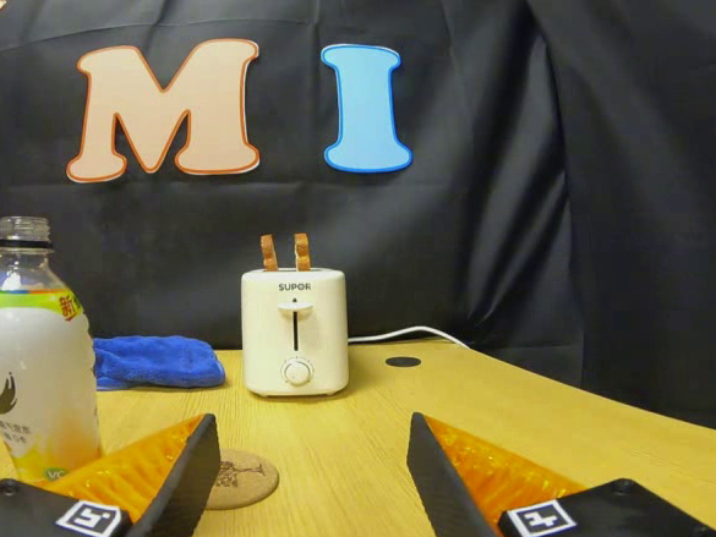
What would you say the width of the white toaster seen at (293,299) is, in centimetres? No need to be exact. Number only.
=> 12
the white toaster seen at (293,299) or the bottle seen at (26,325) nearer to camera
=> bottle
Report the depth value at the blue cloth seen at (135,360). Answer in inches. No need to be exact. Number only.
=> 19
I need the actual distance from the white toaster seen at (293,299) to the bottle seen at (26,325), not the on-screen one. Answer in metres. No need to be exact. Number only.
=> 0.34
